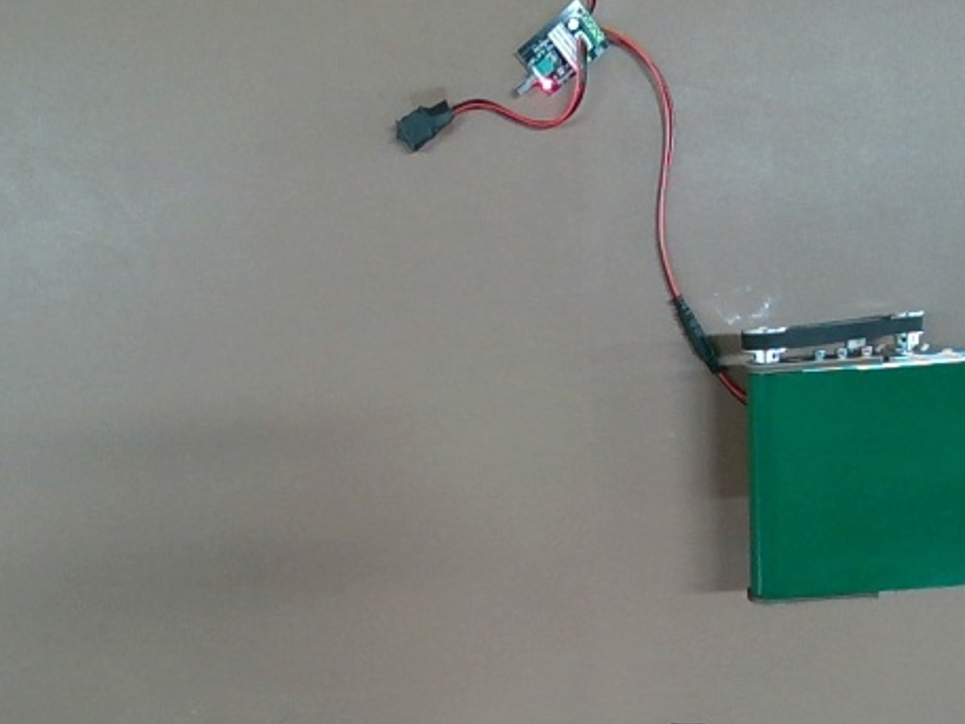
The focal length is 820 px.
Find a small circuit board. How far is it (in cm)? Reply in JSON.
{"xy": [550, 53], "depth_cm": 52.4}
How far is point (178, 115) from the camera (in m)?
0.545
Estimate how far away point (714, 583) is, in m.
0.605
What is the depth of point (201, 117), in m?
0.545
